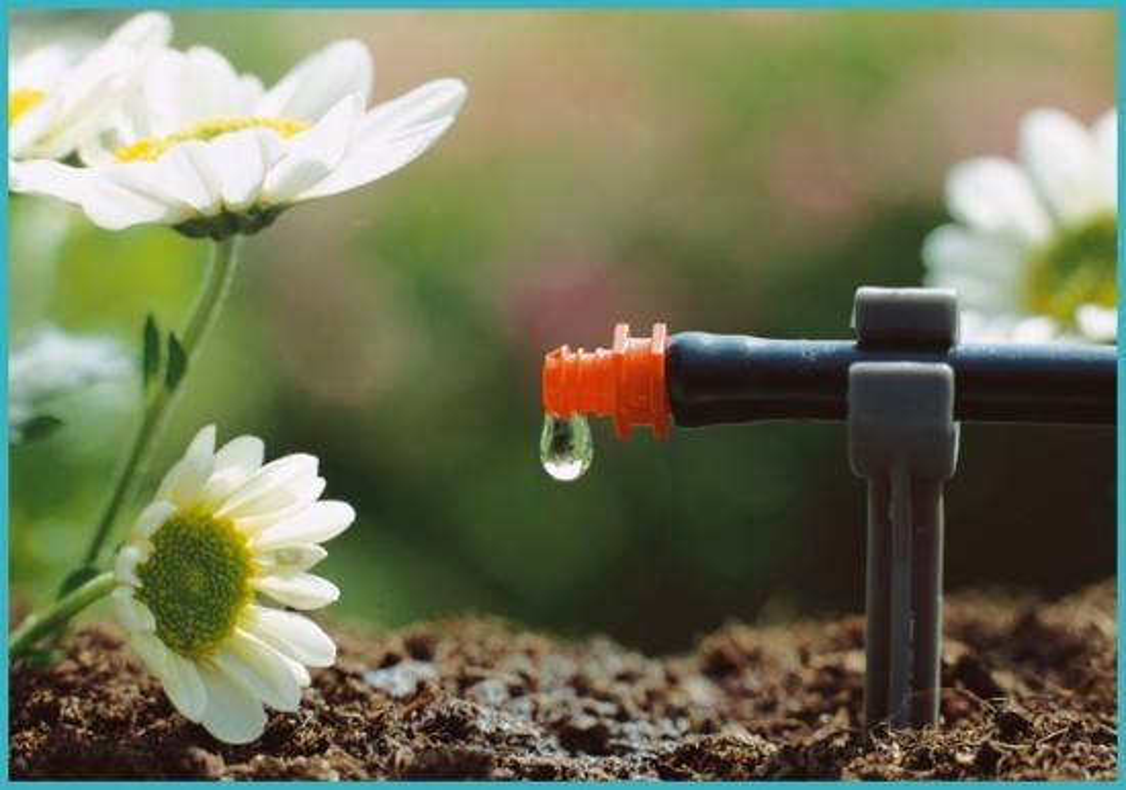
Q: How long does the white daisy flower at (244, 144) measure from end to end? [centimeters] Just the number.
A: 3.7
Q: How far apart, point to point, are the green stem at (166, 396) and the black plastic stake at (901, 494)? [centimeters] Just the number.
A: 6.2
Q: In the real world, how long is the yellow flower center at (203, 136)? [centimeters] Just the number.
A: 1.6
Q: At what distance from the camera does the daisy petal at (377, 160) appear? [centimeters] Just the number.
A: 23.7
